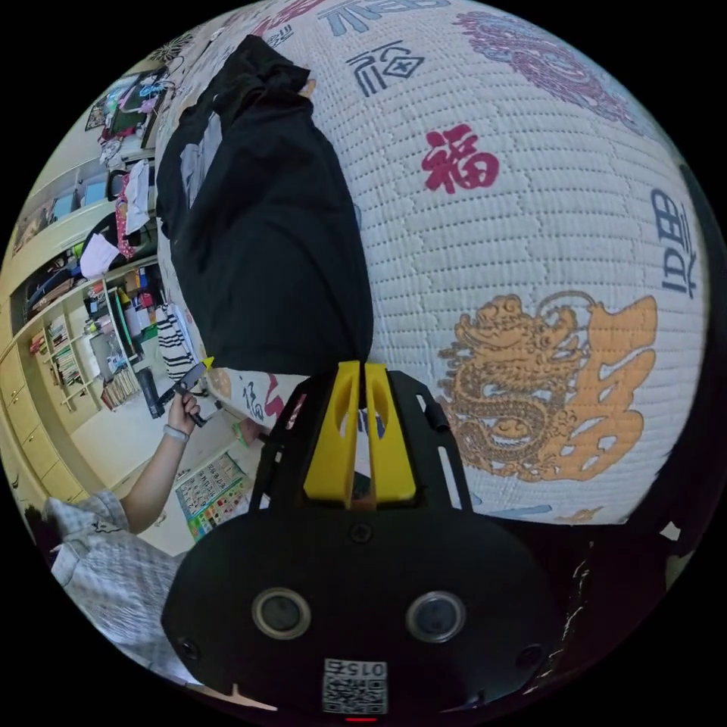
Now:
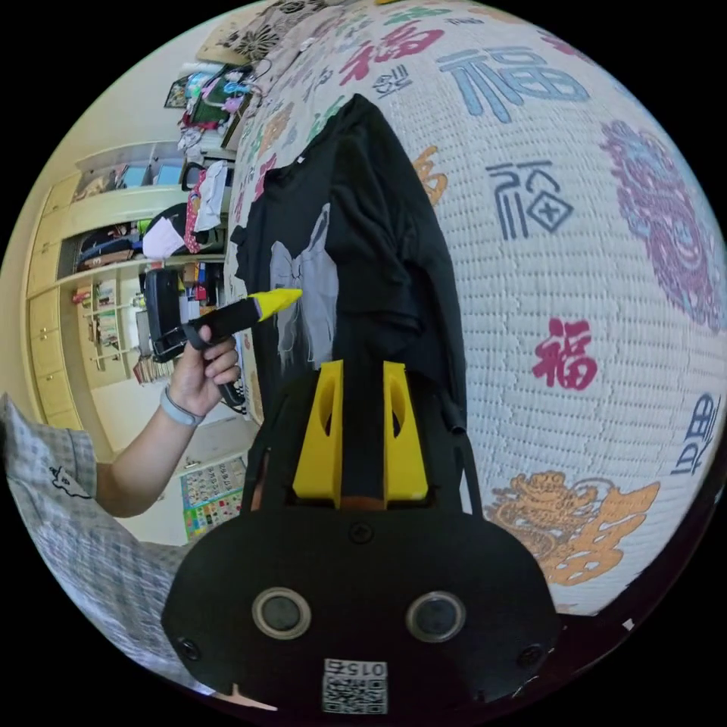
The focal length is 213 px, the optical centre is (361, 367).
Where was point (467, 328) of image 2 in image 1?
[351, 177]
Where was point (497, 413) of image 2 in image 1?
[406, 247]
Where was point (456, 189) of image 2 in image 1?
[323, 83]
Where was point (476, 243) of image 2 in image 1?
[344, 110]
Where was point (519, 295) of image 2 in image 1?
[390, 129]
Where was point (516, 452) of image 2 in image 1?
[446, 287]
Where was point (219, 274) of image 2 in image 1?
[159, 274]
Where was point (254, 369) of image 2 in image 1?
[200, 342]
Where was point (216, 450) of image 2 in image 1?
[201, 453]
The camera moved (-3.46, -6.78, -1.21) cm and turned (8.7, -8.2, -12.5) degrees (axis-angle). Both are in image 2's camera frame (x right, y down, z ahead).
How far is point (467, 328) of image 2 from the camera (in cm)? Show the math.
Same point in image 1: (351, 177)
Lens distortion: too large to triangulate
Depth ≈ 12.1 cm
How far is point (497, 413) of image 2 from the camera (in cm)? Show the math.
Same point in image 1: (406, 247)
Lens distortion: too large to triangulate
Depth ≈ 11.6 cm
